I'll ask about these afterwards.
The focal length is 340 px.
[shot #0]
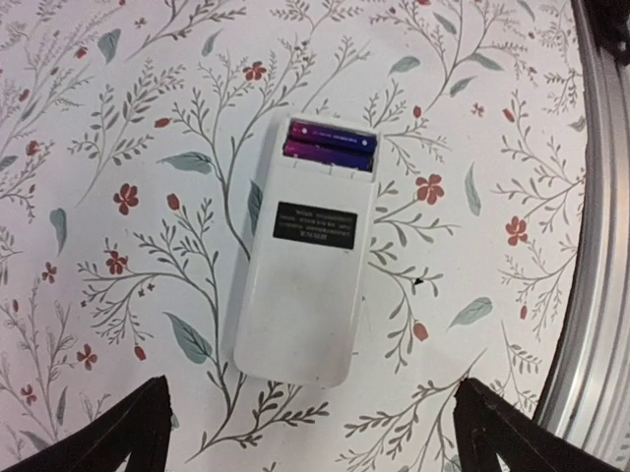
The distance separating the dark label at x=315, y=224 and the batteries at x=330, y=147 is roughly 40 mm.
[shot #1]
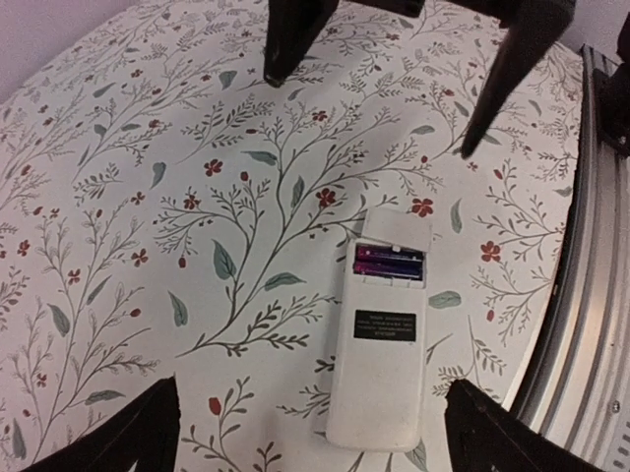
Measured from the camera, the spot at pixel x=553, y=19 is 88 mm away.
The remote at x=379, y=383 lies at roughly 171 mm from the camera.
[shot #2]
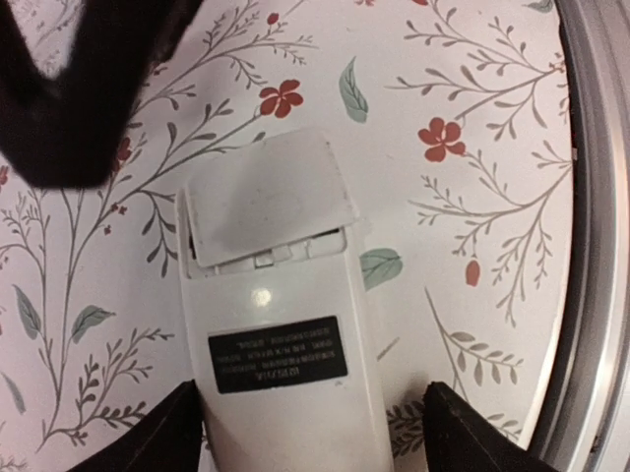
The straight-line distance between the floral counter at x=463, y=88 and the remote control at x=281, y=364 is 120 mm.
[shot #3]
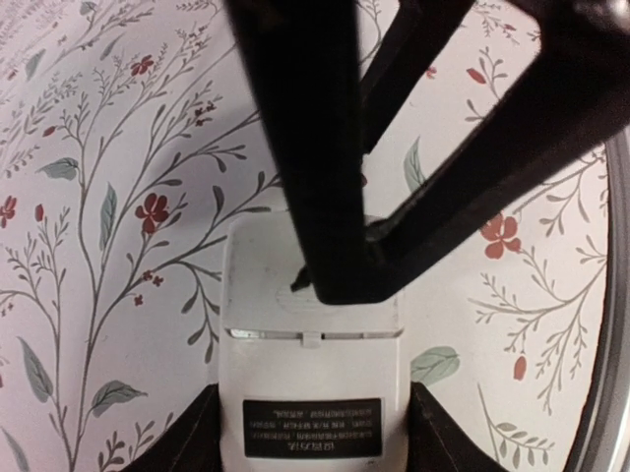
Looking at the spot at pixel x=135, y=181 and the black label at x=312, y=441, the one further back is the spot at pixel x=135, y=181.
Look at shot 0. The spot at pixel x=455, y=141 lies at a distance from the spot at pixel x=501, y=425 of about 162 mm.
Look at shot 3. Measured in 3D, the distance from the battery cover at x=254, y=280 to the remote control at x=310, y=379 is 30 mm.
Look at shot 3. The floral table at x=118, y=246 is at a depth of 115 mm.
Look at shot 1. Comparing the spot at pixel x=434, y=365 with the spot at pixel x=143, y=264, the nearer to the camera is the spot at pixel x=434, y=365.
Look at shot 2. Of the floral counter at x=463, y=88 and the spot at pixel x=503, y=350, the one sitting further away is the floral counter at x=463, y=88.
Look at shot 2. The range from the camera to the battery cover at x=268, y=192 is 95 mm.
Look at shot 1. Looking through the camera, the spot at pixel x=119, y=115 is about 299 mm away.
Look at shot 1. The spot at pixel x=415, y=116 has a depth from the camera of 292 mm.
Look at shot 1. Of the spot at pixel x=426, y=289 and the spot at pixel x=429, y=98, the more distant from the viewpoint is the spot at pixel x=429, y=98.
